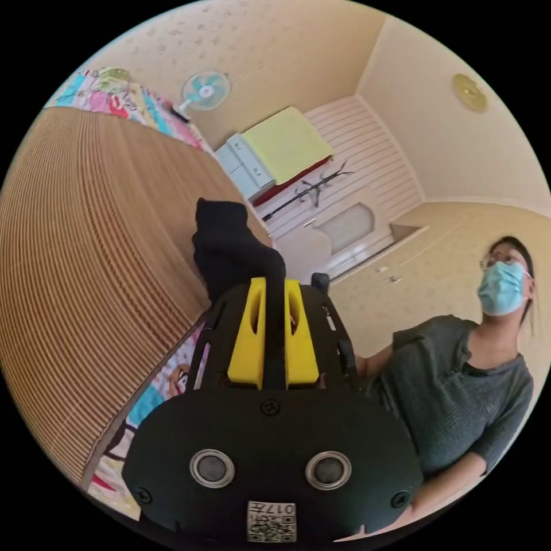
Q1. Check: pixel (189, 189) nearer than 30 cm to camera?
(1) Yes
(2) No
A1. 2

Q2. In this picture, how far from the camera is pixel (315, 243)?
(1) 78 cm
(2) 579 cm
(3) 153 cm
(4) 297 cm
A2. 4

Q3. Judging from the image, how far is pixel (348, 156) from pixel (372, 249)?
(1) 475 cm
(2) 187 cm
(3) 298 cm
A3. 2

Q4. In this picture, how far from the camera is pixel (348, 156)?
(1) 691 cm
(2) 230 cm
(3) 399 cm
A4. 2

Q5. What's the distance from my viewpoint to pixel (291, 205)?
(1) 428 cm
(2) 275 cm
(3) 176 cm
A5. 2

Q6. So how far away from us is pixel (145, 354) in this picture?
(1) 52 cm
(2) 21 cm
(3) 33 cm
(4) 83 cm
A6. 2

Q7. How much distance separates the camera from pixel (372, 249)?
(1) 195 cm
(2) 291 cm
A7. 2

